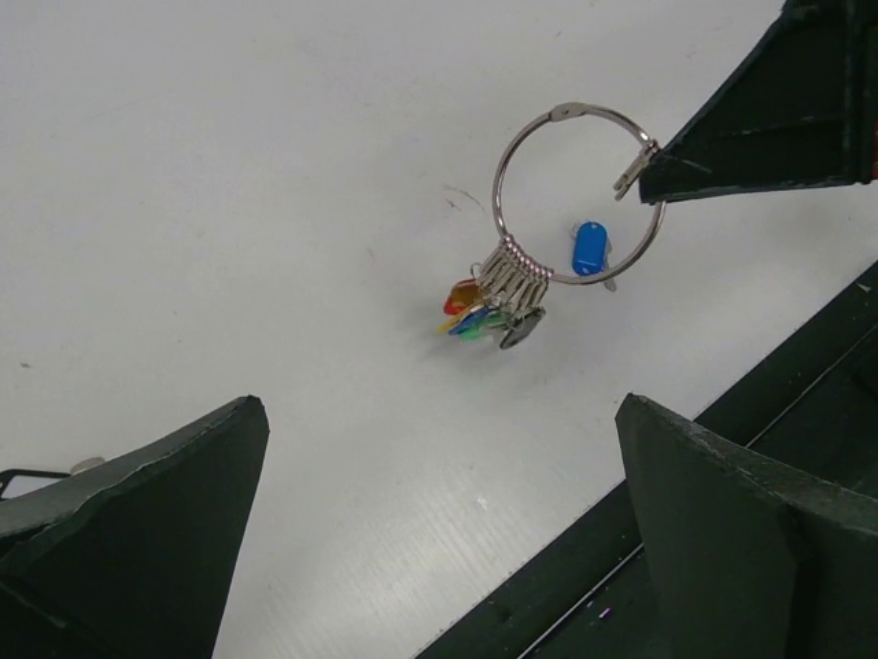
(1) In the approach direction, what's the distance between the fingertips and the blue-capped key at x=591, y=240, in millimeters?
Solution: Close to 265 millimeters.
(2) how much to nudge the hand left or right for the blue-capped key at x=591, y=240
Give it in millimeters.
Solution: For the blue-capped key at x=591, y=240: 107 millimeters to the right.
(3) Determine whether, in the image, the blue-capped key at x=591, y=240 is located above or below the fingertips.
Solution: The blue-capped key at x=591, y=240 appears above the fingertips in the image.
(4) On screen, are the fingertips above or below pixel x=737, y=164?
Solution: The fingertips appear below pixel x=737, y=164 in the image.
